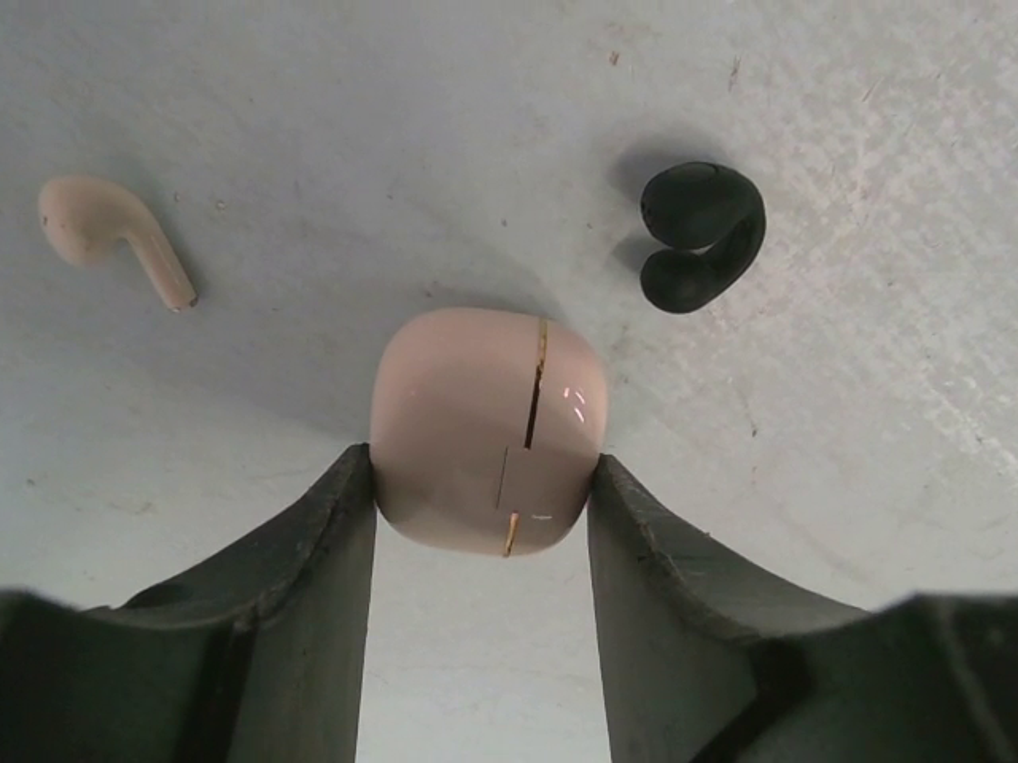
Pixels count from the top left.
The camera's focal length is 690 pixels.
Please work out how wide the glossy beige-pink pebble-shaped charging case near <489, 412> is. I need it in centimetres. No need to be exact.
4 centimetres wide.
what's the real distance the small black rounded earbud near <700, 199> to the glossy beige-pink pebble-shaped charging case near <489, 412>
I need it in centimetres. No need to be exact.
The distance is about 5 centimetres.
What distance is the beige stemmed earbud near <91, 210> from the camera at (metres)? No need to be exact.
Its depth is about 0.12 metres.
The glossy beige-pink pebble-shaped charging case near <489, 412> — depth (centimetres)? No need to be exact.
Maybe 12 centimetres.
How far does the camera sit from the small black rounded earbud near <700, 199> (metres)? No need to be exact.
Roughly 0.11 metres.
